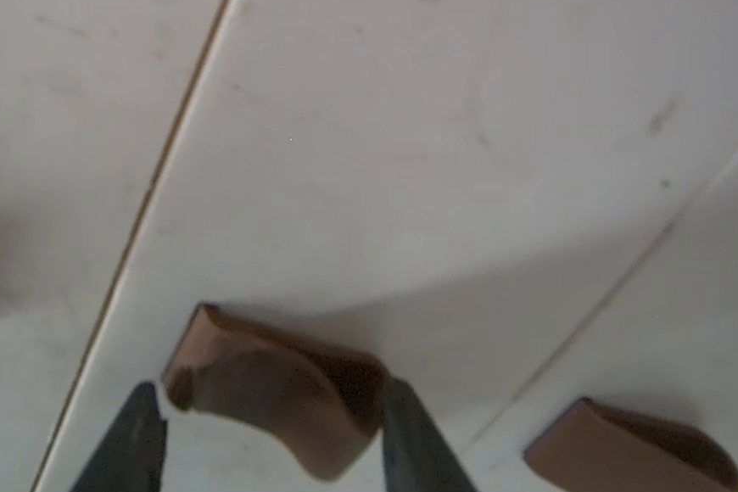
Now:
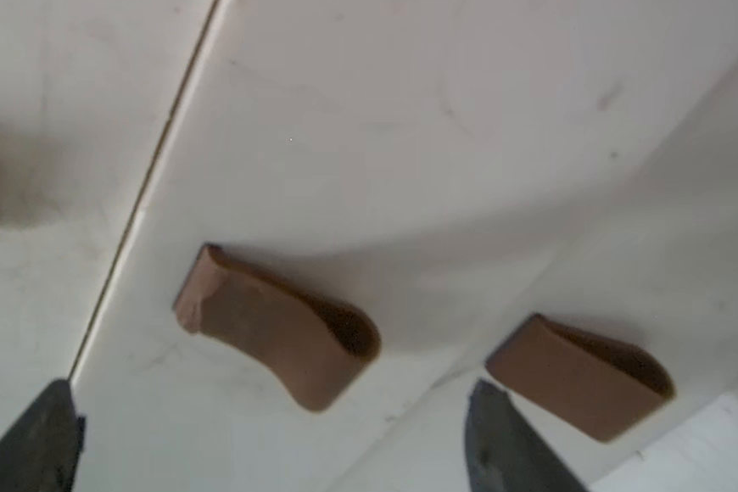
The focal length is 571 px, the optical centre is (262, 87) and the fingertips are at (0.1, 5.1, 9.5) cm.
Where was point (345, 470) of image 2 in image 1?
out of view
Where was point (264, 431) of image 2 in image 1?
out of view
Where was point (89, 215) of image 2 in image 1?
[51, 306]
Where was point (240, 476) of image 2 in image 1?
out of view
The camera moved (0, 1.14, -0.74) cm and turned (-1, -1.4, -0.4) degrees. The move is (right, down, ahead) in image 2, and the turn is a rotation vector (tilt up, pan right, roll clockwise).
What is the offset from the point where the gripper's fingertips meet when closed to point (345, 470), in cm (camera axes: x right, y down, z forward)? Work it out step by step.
In image 1: out of view, so can't triangulate
Estimated depth: about 15.7 cm
Right of the camera: about 2.3 cm
Down from the camera: about 9.8 cm
Offset = (right, down, depth) - fingertips = (2.3, 9.8, 15.7) - (0.1, 5.1, 9.5) = (2.2, 4.7, 6.2) cm
Between the fingers? no
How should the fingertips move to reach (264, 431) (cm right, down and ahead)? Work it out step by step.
In image 1: out of view, so can't triangulate
Estimated depth: about 14.7 cm
Right of the camera: about 0.0 cm
Down from the camera: about 8.3 cm
Offset = (right, down, depth) - fingertips = (0.0, 8.3, 14.7) - (0.1, 5.1, 9.5) = (-0.1, 3.2, 5.2) cm
Between the fingers? no
